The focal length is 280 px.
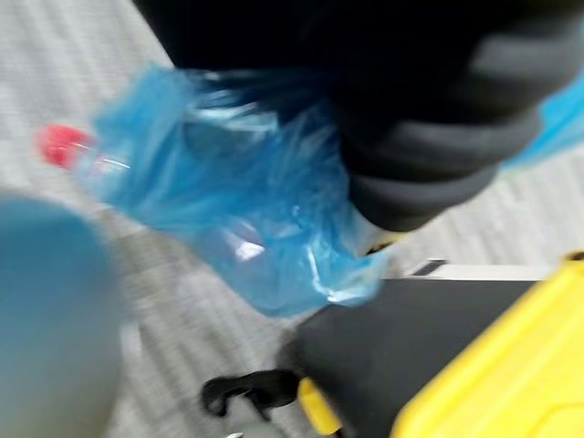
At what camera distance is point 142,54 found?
0.527 metres

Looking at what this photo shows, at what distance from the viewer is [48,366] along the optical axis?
136mm

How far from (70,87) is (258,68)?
616 mm

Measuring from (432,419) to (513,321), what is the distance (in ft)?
0.382

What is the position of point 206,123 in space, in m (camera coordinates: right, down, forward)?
(-0.030, -0.033, 0.089)

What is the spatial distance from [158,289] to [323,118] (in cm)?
51.8

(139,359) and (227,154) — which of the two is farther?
(139,359)

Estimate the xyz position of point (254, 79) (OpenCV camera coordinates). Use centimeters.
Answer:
(-1.1, -3.6, 6.7)

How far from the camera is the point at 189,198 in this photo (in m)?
0.122

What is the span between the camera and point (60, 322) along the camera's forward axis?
0.149 meters

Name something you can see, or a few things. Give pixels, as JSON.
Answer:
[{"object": "red cap", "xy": [57, 146]}]

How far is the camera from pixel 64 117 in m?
0.476

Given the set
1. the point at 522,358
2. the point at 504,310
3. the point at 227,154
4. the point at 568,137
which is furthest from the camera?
the point at 504,310

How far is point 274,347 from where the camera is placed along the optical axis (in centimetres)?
55.0

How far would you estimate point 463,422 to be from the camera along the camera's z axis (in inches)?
7.56

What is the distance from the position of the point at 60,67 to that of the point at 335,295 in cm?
65.0

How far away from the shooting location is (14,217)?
16.2 cm

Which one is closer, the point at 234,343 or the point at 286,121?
the point at 286,121
